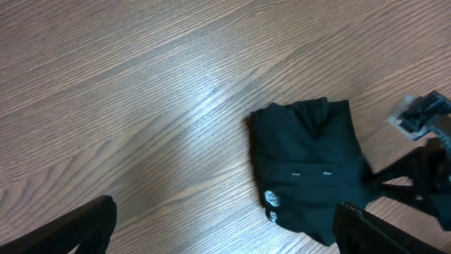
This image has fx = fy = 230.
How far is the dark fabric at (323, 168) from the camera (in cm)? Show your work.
Real size: about 17.4 cm
Endpoints: (258, 185), (364, 158)
Size in pixels = sqrt((364 - 258)^2 + (185 - 158)^2) = 109 px
Distance from the camera = focal length * real size / size in pixels = 230 * 17.4 / 109 = 36.7 cm
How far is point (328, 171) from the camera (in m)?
0.34
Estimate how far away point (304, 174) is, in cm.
33.4
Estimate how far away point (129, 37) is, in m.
0.34
